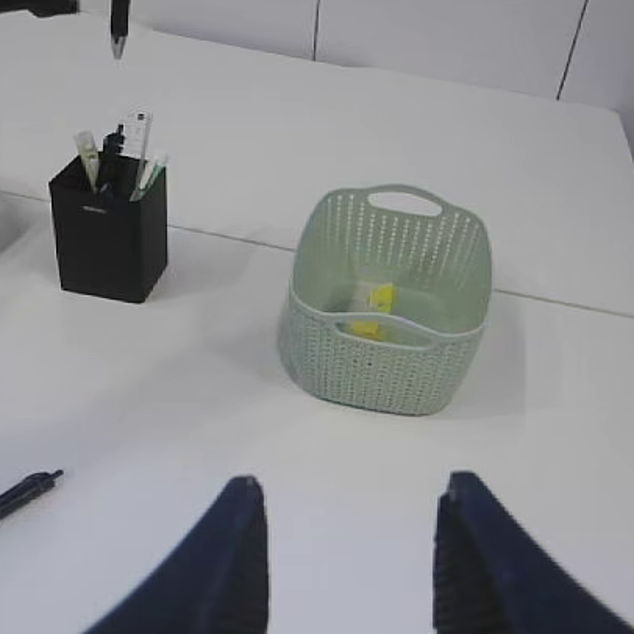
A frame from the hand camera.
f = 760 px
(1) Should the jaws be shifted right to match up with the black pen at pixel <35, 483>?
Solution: no
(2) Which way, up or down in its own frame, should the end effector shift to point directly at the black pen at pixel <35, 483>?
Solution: Down.
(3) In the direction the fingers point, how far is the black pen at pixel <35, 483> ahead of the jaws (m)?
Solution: Approx. 0.318m.
